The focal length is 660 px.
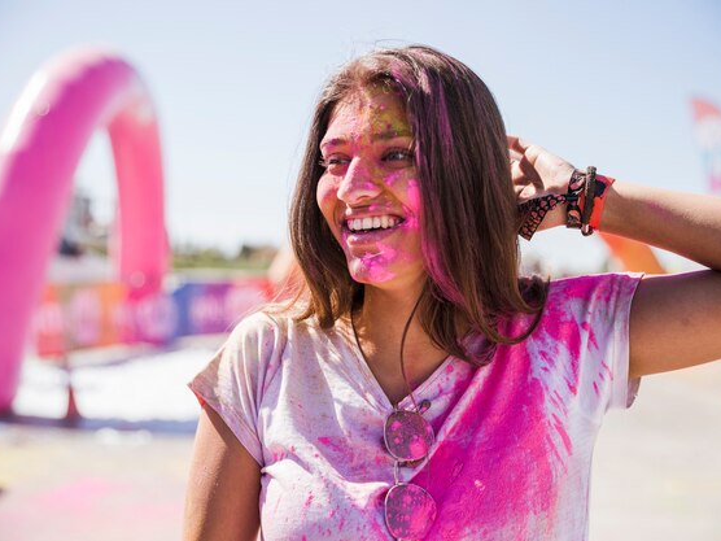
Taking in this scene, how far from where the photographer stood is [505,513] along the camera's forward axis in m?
1.16

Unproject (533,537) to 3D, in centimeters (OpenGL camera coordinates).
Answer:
(31, -48, -118)

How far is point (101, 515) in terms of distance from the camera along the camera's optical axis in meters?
4.02

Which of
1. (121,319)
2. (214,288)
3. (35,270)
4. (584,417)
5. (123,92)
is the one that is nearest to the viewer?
(584,417)

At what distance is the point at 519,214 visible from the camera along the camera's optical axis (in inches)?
57.6

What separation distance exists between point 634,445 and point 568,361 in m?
4.75

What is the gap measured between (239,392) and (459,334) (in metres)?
0.47

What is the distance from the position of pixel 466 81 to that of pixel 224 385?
2.58 ft

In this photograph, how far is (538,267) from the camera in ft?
5.63

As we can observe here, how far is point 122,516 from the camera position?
4.01 m

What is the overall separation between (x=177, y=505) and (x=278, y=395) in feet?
10.8

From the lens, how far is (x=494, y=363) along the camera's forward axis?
132cm

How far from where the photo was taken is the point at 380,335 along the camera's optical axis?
145 centimetres

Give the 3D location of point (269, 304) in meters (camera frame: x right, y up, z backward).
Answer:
(-0.21, -0.08, -1.50)

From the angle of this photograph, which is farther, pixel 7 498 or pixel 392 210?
pixel 7 498

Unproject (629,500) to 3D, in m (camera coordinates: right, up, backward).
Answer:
(1.75, -1.50, -4.25)

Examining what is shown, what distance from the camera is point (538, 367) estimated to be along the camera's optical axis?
4.21 ft

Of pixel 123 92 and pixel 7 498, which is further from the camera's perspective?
pixel 123 92

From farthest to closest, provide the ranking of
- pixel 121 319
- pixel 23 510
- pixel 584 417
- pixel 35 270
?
pixel 121 319 → pixel 35 270 → pixel 23 510 → pixel 584 417

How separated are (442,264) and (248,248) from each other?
42.4m

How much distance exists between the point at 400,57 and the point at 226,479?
922mm

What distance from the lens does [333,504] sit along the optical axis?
3.83ft

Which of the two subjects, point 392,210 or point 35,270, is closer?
point 392,210
